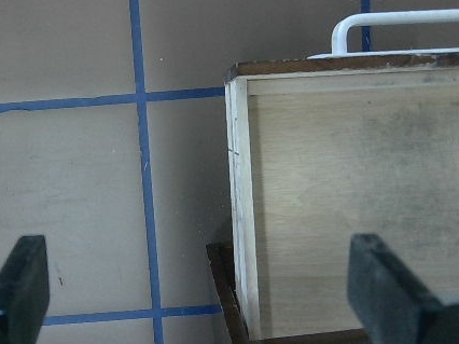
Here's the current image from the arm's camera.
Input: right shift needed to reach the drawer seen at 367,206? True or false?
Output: True.
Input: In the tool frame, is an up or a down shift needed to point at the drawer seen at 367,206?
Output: Down.
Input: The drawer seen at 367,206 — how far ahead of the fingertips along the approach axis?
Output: 244 mm.
